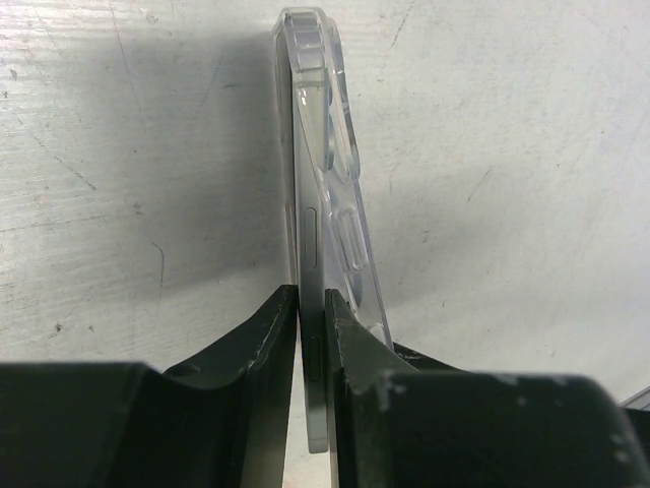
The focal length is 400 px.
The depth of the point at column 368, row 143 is 189mm.
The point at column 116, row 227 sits 152mm from the camera.
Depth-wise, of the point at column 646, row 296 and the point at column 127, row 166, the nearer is the point at column 127, row 166.
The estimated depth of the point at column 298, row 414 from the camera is 229mm.
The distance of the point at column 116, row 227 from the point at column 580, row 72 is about 266mm.
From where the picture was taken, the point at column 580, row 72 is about 236mm away.
